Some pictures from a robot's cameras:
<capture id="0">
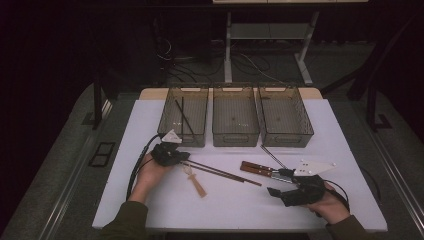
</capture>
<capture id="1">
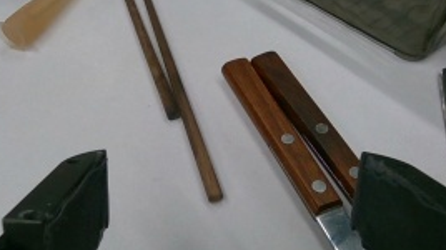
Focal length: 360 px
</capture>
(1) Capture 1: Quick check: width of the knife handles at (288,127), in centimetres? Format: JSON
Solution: {"estimate_cm": 1.5}
